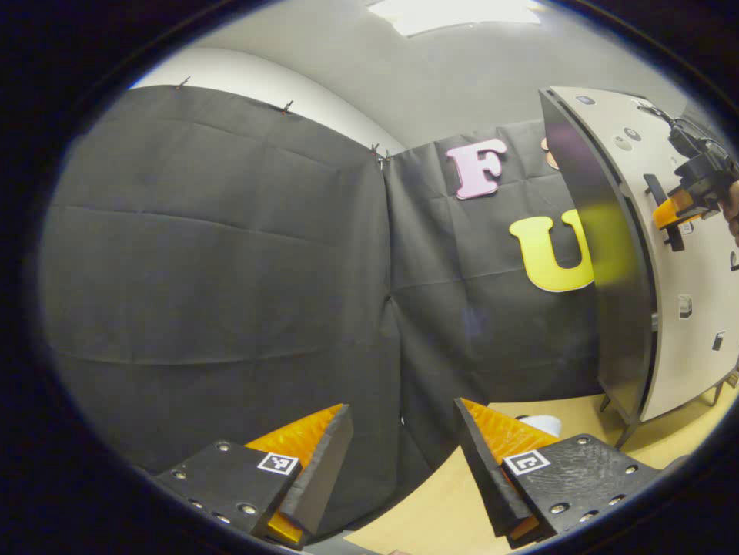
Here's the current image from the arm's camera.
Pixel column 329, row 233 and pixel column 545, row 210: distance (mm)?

891 mm or so.

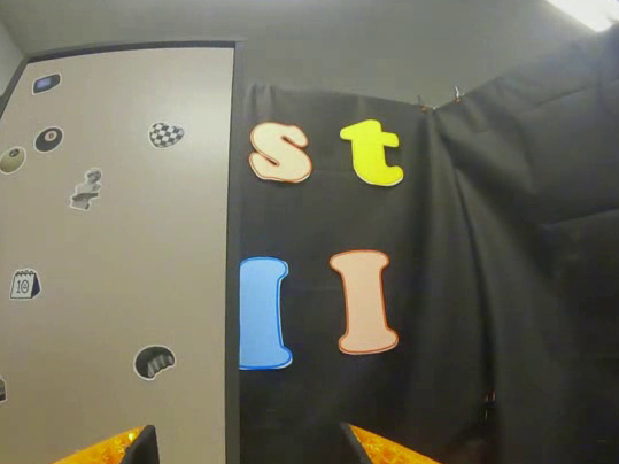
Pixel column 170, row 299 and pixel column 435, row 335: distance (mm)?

714 mm or so.

